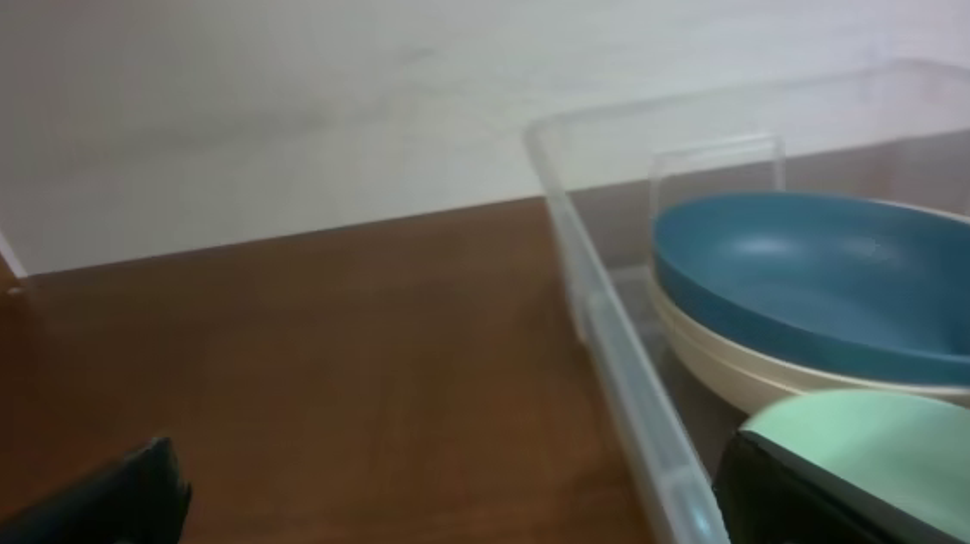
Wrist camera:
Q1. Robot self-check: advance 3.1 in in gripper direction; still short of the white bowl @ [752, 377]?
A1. yes

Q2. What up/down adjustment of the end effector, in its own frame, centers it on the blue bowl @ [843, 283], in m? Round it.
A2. It's 0.09 m down.

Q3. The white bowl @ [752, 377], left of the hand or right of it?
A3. Should be right.

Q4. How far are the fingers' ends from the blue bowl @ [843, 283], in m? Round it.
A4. That's about 0.36 m.

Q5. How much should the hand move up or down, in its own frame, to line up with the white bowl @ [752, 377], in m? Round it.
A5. You'd move 0.09 m down.

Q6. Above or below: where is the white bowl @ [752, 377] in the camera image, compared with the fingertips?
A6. In the camera image, the white bowl @ [752, 377] is above the fingertips.

